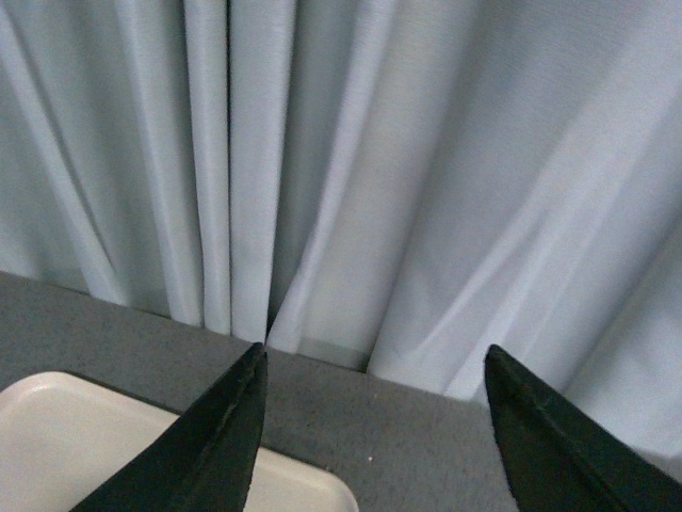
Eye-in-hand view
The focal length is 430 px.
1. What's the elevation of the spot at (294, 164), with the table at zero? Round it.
Approximately 8 in.
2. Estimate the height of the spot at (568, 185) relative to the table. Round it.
Approximately 10 in.
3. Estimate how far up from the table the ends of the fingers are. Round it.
Approximately 10 in.
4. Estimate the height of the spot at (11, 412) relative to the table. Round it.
Approximately 0 in.
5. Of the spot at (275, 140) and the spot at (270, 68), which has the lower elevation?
The spot at (275, 140).
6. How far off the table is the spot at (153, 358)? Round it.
Approximately 0 in.
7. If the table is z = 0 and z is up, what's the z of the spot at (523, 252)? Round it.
Approximately 8 in.
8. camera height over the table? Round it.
Approximately 13 in.
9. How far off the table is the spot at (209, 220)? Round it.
Approximately 6 in.
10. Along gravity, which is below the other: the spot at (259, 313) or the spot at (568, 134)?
The spot at (259, 313).
